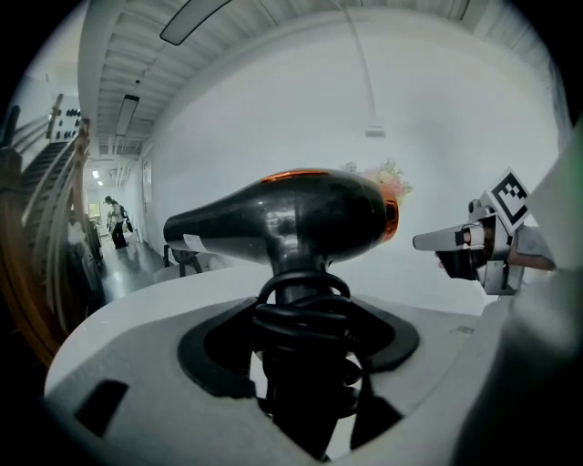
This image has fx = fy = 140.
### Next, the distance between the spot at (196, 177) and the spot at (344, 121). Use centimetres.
123.5 cm.

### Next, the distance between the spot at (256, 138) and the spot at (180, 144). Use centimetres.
112.2 cm.

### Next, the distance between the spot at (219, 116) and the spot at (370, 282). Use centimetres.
141.6 cm.

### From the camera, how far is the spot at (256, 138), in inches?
28.9 in.

